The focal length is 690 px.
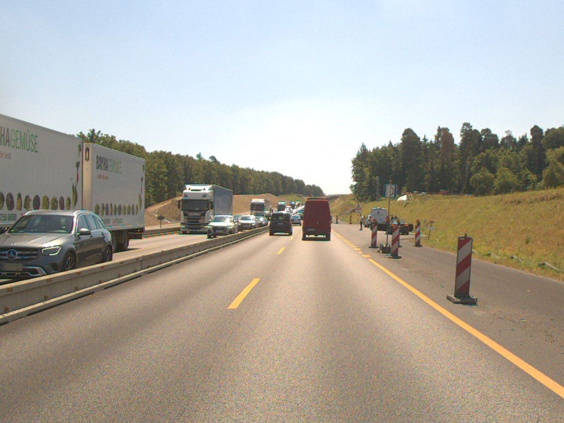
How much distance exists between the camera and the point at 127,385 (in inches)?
256

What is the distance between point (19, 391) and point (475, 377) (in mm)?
4278

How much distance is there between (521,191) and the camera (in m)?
52.2

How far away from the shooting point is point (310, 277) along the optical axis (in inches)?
714

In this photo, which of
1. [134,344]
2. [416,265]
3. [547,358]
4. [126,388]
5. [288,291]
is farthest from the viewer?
[416,265]

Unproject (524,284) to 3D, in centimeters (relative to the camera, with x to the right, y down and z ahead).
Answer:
(603, 172, 1689)

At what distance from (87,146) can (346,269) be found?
10611 millimetres

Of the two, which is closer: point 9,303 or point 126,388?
point 126,388

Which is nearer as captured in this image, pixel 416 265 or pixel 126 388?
pixel 126 388

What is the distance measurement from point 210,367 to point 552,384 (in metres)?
3.43

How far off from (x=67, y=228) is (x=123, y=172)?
11.2 metres

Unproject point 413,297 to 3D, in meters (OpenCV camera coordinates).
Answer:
(2.60, 1.63, 13.57)

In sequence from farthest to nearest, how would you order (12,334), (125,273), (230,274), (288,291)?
(230,274) > (125,273) > (288,291) > (12,334)

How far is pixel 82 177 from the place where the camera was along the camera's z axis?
980 inches

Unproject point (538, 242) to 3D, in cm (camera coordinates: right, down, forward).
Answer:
(1199, 138, 3177)

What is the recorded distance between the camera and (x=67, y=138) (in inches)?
921

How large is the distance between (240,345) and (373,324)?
248 cm

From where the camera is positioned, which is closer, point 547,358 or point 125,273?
point 547,358

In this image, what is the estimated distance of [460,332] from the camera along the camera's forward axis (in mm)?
9505

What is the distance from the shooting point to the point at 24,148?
20.0 metres

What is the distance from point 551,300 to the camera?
1341 centimetres

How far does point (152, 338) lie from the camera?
8.95m

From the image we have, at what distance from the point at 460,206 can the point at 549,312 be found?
56.1 metres
